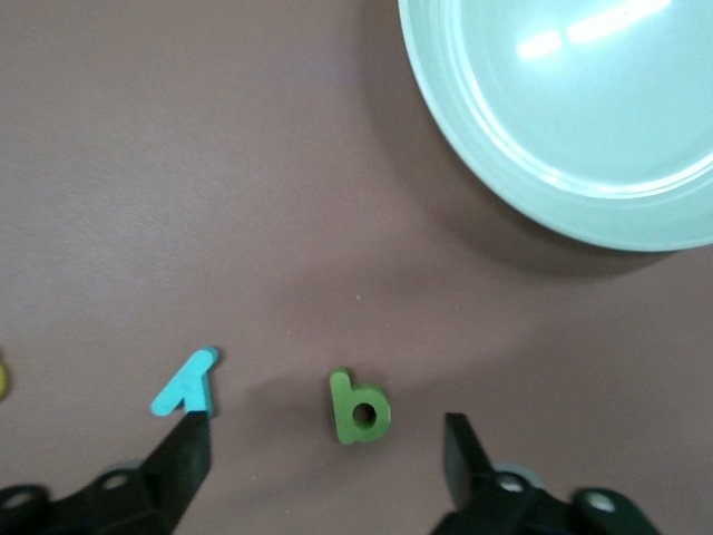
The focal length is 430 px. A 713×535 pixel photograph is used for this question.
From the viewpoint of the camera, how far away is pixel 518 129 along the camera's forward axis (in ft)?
0.579

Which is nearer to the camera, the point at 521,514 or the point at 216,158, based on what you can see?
the point at 521,514

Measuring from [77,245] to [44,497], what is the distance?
0.113 metres

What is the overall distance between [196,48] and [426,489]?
0.714 feet

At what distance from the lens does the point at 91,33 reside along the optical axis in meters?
0.177

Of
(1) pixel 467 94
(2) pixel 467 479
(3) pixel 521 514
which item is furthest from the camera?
(1) pixel 467 94

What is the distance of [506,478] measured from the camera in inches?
4.22

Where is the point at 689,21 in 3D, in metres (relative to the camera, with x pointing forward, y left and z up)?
(0.180, -0.138, 0.104)

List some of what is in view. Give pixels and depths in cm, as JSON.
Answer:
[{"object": "green plate", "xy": [579, 100], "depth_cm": 17.9}, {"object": "dark green letter", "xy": [359, 409], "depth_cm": 19.2}]

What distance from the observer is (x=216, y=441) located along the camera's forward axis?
0.191 meters

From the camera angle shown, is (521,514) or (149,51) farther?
(149,51)

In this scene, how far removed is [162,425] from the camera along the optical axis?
0.189 meters

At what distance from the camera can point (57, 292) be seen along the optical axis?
0.602 ft

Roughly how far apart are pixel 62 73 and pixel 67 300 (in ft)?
0.312

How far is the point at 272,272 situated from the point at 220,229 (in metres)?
0.029

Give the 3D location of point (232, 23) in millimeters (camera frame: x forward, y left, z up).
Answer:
(178, 53, 102)

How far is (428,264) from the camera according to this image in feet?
0.617

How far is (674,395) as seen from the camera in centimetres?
19.7
